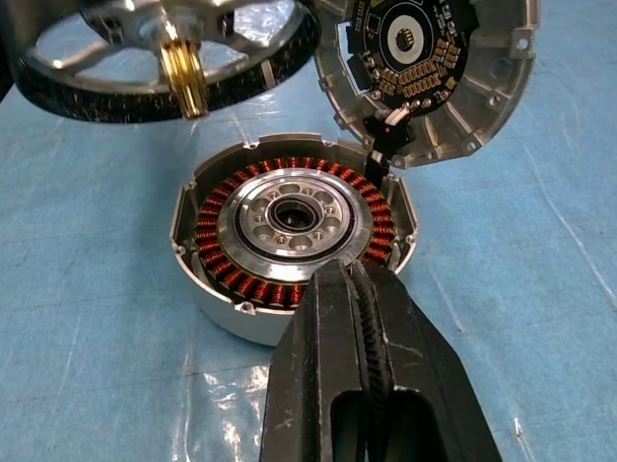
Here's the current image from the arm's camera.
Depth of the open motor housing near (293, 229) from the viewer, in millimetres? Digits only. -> 153
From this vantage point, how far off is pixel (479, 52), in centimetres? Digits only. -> 12.3
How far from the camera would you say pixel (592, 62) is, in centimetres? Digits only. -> 30.6
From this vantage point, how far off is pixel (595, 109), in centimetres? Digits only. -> 26.4
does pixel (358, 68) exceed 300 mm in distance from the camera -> No
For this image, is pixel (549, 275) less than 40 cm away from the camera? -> Yes
